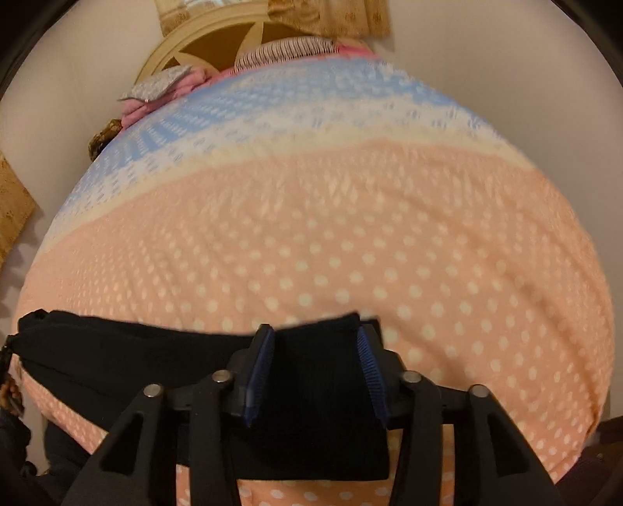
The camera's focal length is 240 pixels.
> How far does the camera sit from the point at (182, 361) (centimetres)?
12.8 cm
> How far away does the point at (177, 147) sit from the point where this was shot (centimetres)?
42.6 cm
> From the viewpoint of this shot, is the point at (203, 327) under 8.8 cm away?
No
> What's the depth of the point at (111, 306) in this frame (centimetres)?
18.3 cm
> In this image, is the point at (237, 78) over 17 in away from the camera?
Yes
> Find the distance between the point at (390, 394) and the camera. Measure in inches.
2.6 in
